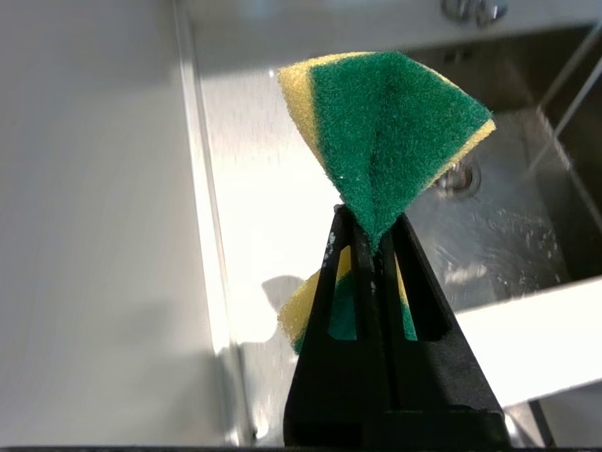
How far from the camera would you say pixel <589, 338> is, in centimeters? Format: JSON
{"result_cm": 41.3}

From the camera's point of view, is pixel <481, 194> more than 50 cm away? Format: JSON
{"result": true}

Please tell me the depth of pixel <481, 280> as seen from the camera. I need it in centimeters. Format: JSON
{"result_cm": 66.8}

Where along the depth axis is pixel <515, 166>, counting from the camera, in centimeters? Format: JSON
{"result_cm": 75.2}

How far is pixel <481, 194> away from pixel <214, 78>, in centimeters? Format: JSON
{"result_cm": 50.6}

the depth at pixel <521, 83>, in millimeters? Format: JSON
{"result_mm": 715}

